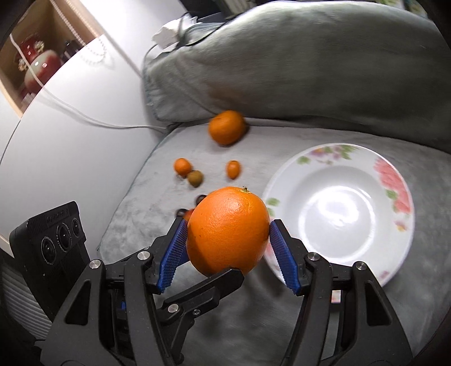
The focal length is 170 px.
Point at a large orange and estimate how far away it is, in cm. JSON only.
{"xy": [227, 127], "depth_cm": 29.8}
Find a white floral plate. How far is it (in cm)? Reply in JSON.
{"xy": [338, 197], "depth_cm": 17.7}
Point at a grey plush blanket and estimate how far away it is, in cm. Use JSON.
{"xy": [273, 309], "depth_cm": 14.3}
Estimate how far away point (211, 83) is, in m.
0.290
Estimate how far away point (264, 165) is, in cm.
26.5
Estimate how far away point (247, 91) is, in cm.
27.0
